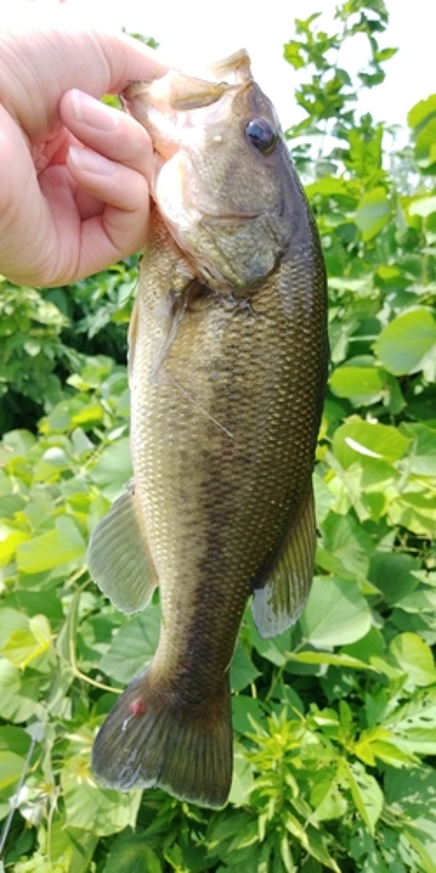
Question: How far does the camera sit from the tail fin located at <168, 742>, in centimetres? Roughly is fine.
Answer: 46 centimetres.

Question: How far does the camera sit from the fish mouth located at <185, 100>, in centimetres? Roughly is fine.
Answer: 44 centimetres.

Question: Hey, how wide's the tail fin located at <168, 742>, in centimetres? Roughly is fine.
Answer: 6 centimetres.

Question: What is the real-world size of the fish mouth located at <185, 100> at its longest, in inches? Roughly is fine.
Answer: 2 inches.

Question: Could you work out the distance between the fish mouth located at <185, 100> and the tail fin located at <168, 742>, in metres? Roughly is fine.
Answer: 0.26 metres.

